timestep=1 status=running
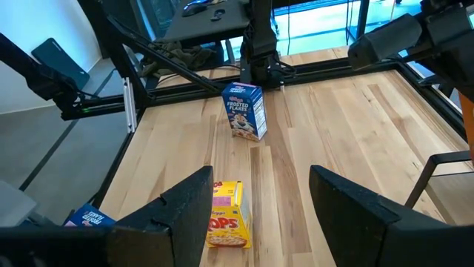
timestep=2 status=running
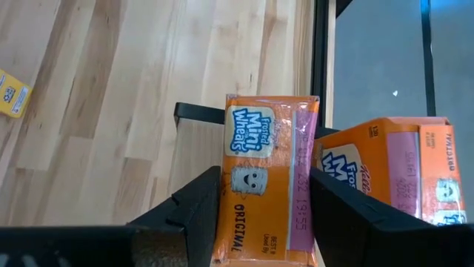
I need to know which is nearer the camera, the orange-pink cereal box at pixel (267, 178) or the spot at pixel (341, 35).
The orange-pink cereal box at pixel (267, 178).
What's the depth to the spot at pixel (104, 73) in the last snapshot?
34.8 centimetres.
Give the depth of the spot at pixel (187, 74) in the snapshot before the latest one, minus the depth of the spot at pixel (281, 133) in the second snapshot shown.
57.1 centimetres.
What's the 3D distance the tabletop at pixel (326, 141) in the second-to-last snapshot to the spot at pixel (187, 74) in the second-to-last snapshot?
40.7 centimetres.
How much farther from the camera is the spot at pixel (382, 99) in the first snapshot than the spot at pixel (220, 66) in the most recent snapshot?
18.1 centimetres.
